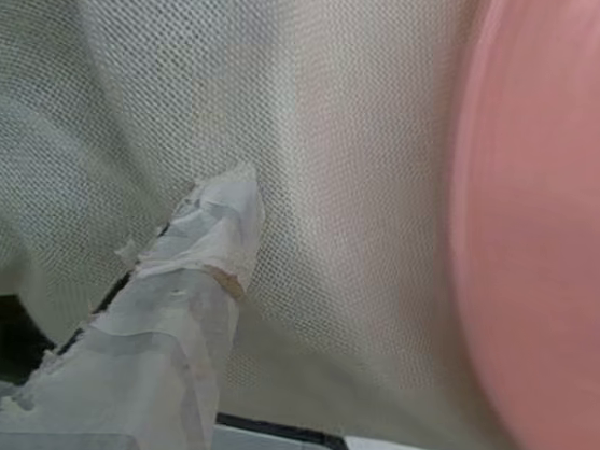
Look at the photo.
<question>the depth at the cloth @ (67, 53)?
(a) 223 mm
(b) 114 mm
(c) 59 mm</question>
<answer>(b)</answer>
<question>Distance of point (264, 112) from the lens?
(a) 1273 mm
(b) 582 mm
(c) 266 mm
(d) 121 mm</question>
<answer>(d)</answer>
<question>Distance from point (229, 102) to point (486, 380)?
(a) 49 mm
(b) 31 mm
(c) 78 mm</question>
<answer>(c)</answer>
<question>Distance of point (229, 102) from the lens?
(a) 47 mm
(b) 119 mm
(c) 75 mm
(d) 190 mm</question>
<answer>(b)</answer>
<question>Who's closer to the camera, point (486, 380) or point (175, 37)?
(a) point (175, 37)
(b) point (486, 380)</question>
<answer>(a)</answer>
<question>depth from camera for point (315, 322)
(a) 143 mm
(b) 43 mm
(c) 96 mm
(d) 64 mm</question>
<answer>(a)</answer>
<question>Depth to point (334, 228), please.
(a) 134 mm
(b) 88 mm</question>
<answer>(a)</answer>
